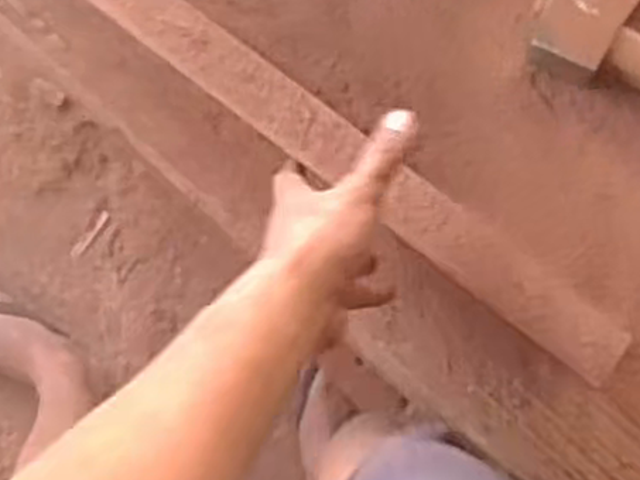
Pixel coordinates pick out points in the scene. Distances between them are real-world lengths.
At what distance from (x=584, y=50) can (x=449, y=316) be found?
21.0 cm

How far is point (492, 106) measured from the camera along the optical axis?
0.745m

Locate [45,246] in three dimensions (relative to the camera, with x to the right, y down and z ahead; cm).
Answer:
(-36.7, 0.7, 138.2)

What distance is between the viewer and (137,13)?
64.2 centimetres

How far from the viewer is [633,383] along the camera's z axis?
754mm

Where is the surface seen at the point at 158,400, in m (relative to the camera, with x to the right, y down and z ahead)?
(-0.068, 0.066, 0.445)

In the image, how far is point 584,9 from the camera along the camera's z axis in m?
0.725

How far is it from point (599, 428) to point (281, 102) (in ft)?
1.082

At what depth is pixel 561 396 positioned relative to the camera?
757mm

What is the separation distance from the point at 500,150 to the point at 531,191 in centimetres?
3.6

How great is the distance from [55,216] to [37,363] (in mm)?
201

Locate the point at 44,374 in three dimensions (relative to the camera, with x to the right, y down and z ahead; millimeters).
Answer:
(-342, 164, 1298)

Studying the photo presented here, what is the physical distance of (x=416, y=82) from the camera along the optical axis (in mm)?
746

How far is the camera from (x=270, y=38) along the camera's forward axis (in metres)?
0.737

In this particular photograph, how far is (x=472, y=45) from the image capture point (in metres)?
0.745

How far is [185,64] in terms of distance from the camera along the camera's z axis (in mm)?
647

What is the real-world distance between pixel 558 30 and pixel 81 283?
0.853m

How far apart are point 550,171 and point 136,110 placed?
30.3cm
